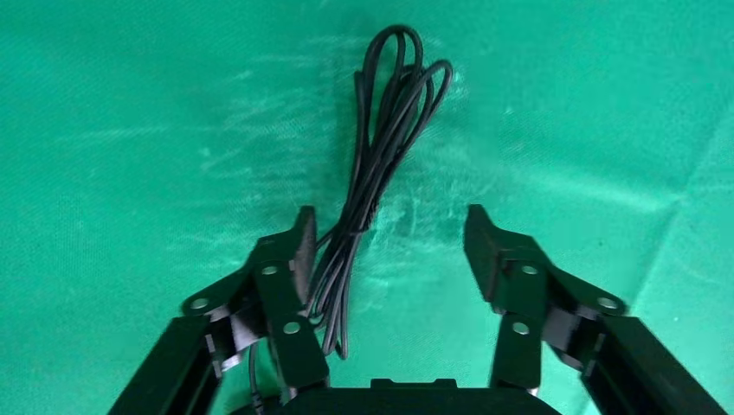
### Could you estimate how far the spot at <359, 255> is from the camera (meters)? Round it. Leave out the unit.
0.18

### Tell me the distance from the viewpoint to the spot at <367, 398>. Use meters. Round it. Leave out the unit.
0.07

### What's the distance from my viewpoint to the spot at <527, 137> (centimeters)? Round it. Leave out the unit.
18

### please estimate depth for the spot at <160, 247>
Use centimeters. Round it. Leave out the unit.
16

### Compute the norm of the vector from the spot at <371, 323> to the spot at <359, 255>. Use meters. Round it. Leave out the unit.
0.04

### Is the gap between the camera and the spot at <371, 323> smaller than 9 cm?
No

